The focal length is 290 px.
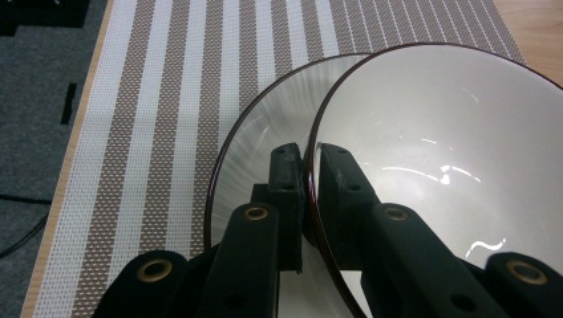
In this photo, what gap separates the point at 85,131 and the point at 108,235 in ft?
0.190

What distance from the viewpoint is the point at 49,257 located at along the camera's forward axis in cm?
12.4

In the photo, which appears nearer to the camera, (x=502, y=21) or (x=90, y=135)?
(x=90, y=135)

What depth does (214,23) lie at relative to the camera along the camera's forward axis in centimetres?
19.5

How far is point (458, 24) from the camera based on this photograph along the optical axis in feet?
0.757

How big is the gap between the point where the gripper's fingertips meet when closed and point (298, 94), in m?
0.054

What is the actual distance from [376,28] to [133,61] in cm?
17.0

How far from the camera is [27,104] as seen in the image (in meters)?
0.833

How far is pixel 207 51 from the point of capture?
184 mm

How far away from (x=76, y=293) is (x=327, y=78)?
5.97 inches

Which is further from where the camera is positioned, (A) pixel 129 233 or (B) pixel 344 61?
(B) pixel 344 61

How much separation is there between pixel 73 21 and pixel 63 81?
248 millimetres

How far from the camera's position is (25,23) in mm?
941

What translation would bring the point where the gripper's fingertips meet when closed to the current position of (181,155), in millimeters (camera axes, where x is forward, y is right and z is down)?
(38, -62, -10)

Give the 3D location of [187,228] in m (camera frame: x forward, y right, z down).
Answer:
(0.137, -0.044, 0.033)

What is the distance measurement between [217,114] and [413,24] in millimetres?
170

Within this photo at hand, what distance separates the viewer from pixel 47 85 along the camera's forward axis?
0.865 metres

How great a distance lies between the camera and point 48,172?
762 mm

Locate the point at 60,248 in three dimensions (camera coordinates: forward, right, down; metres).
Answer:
(0.126, -0.097, 0.039)

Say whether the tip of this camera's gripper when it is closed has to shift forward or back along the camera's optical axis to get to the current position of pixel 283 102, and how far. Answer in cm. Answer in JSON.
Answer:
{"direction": "forward", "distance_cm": 3.0}

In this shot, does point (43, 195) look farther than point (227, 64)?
Yes

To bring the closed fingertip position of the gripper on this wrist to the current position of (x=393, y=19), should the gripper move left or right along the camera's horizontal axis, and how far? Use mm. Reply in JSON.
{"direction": "right", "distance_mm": 77}

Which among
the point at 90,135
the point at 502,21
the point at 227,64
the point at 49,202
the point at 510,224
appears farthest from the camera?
the point at 49,202

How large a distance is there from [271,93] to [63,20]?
46.91 inches

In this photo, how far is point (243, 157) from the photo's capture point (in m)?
0.121

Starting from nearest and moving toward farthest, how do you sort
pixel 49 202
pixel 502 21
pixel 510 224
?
pixel 510 224
pixel 502 21
pixel 49 202

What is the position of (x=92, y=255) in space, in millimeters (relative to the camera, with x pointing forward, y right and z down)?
(126, -84, 42)
